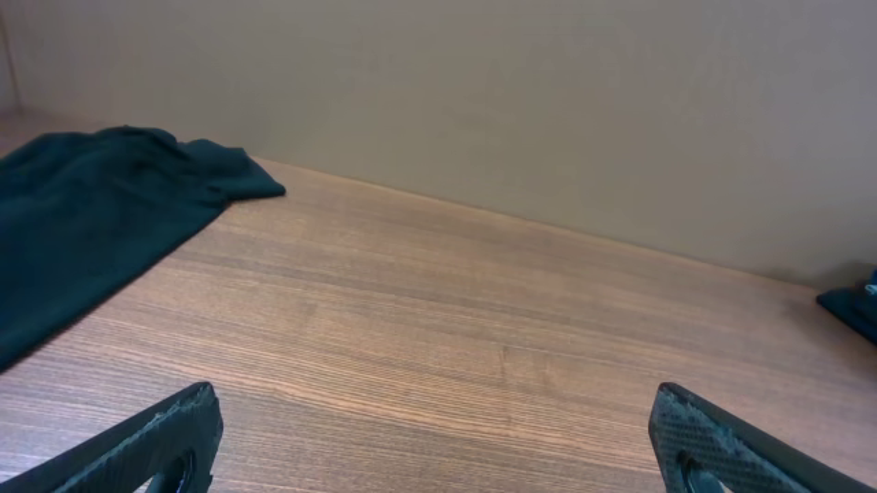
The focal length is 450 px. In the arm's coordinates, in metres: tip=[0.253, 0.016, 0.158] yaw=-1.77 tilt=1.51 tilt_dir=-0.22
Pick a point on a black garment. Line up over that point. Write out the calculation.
Black garment: pixel (111, 192)
Where the gripper would land: below the image
Error right in the image ~ -0.273 m
Error up in the image ~ 0.311 m
Image right, in the arm's axes = (cos(yaw), sin(yaw)) = (cos(-1.77), sin(-1.77)) = (-0.198, -0.980)
Image up, in the arm's axes = (-sin(yaw), cos(yaw)) = (0.980, -0.198)
Move = error right * image right + error up * image up = -0.273 * (-0.198, -0.980) + 0.311 * (0.980, -0.198) = (0.359, 0.206) m
Goal = tip + move = (0.253, 0.016) + (0.359, 0.206) = (0.612, 0.222) m
Length of the move = sqrt(0.359**2 + 0.206**2) = 0.414 m
Already lined up (within 0.02 m)? 0.414 >= 0.02, so no
